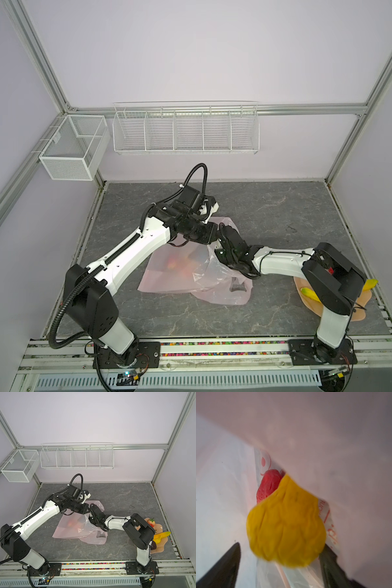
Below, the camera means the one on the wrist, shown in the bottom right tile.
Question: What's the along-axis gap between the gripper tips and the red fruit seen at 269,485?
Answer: Around 8.3 cm to go.

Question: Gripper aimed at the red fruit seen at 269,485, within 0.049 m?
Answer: yes

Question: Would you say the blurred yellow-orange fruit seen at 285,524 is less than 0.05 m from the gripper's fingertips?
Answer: yes

